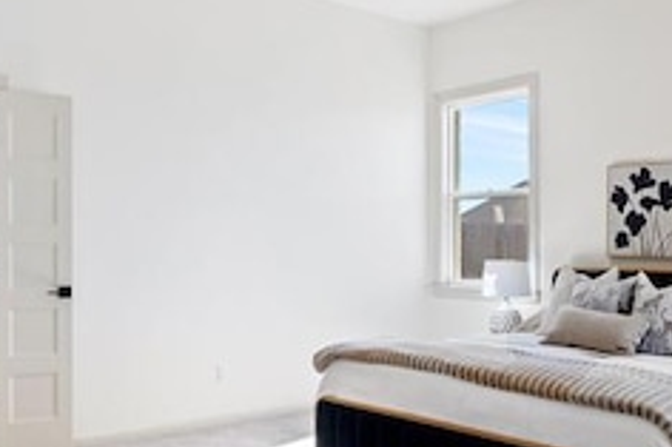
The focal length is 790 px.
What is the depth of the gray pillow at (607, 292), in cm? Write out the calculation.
Edges: (572, 288), (635, 297)
Real size ≈ 37.7 cm
Size in the image = √((635 - 572)² + (297 - 288)²) = 64 px
Depth = focal length · real size / size in the image = 790 · 37.7 / 64 = 465.4 cm
